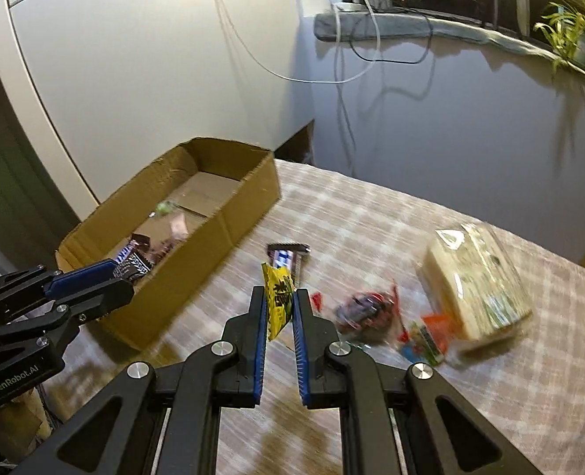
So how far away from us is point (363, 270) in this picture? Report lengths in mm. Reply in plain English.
About 249 millimeters.
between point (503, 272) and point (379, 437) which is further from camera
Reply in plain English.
My answer is point (503, 272).
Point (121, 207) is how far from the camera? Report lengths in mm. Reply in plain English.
307 millimeters from the camera.
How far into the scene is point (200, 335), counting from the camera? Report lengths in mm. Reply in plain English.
It's roughly 222 millimeters from the lens.
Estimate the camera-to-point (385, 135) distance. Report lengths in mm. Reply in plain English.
Close to 667 millimeters.
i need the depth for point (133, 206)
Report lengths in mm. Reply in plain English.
Maybe 322 millimeters.
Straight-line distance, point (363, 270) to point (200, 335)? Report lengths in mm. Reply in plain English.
My estimate is 161 millimeters.
